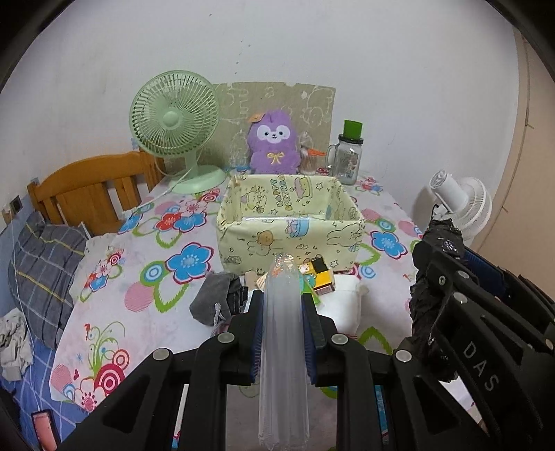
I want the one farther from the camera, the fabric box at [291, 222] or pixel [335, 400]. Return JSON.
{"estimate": "fabric box at [291, 222]"}
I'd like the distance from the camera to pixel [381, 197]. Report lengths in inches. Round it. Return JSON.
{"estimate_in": 22}
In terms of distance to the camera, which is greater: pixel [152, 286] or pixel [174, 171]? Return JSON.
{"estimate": "pixel [174, 171]"}
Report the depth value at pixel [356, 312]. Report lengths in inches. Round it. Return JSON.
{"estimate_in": 10}
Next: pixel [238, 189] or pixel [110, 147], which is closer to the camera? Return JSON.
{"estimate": "pixel [238, 189]"}
